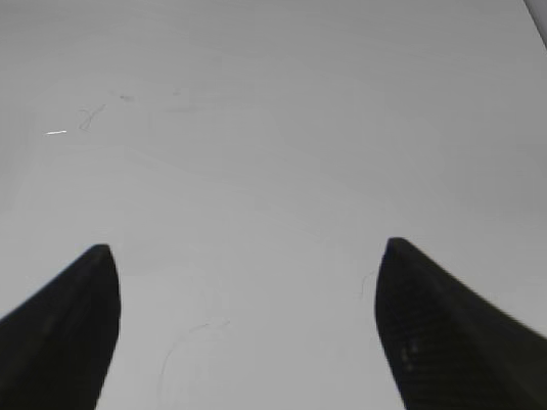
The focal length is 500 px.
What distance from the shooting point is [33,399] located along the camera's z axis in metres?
0.07

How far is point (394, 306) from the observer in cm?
11.3

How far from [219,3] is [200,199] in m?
0.26

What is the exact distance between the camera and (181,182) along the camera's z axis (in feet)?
1.26

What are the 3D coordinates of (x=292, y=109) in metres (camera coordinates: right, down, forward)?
(0.017, -0.084, 0.438)

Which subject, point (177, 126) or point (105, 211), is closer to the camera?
point (105, 211)

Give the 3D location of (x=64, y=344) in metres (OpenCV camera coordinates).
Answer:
(-0.036, 0.024, 0.088)

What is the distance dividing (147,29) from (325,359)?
357 millimetres

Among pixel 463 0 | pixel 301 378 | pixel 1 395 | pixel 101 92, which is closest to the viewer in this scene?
pixel 1 395

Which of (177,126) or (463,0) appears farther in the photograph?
(463,0)

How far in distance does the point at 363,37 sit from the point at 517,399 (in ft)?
1.57

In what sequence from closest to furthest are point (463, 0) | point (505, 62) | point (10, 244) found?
point (10, 244), point (505, 62), point (463, 0)

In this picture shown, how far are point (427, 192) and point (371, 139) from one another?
0.213 ft

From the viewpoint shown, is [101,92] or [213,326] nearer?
[213,326]

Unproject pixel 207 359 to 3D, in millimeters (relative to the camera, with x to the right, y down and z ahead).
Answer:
(-41, 94, 311)

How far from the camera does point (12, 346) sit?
0.252 ft

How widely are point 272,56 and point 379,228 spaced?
20.7 centimetres

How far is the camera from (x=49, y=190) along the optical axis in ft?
1.22

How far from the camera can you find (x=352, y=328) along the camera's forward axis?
1.077ft

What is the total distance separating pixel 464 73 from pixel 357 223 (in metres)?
0.21

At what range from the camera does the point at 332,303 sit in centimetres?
33.7

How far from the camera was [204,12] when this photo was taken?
51.1 cm

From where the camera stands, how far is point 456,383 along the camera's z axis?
86 mm
